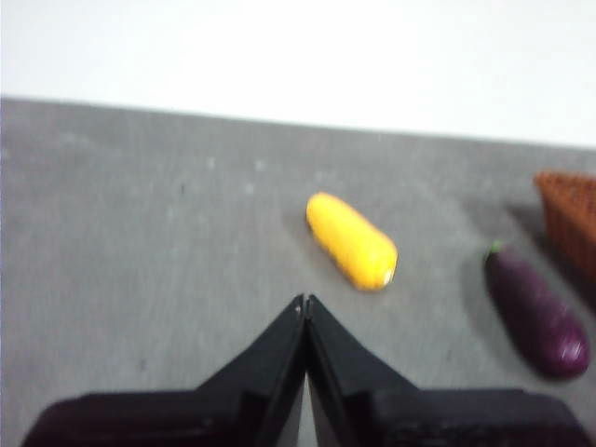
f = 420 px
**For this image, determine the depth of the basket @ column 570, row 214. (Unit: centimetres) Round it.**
44 centimetres, roughly.

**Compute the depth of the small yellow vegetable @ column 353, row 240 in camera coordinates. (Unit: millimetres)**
375 millimetres.

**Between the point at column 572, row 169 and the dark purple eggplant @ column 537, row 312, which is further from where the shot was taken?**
I think the point at column 572, row 169.

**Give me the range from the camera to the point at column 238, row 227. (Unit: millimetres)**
433 millimetres from the camera.

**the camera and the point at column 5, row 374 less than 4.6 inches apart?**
no

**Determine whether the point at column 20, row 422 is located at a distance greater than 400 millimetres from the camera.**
no

